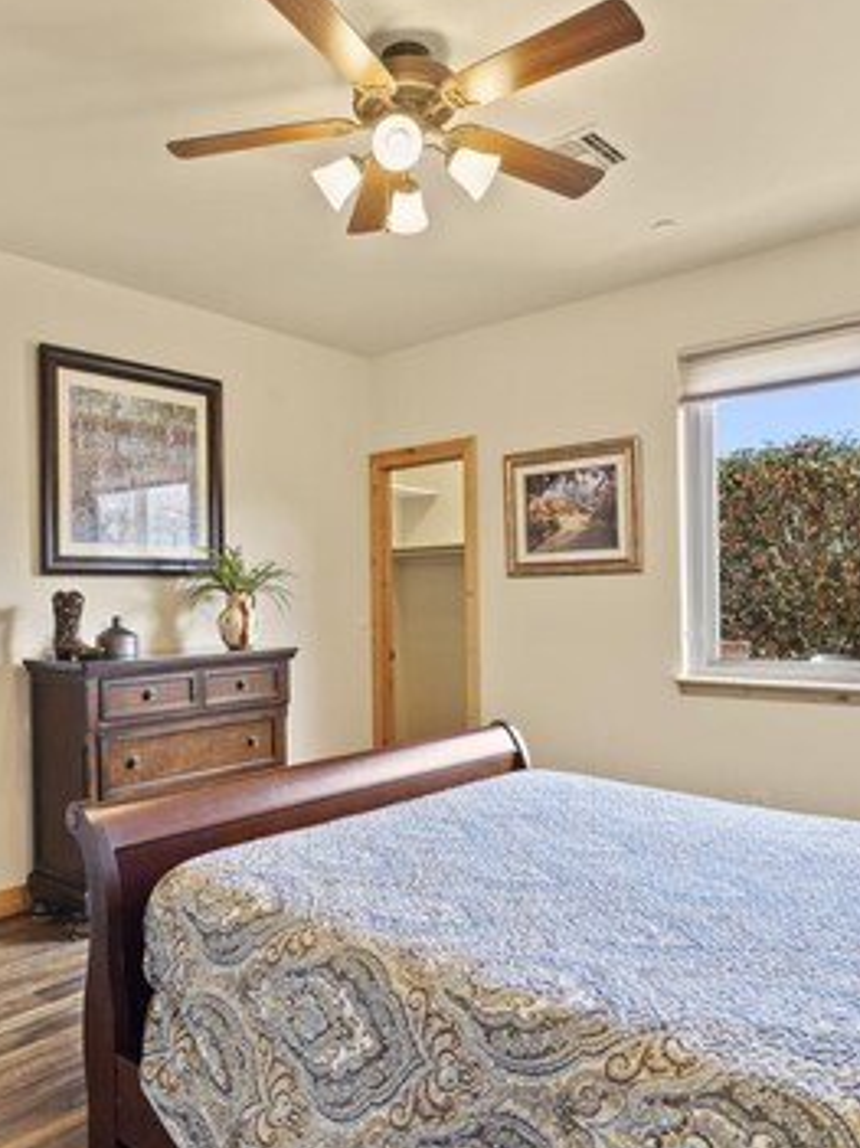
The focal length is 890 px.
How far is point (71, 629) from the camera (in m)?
3.646
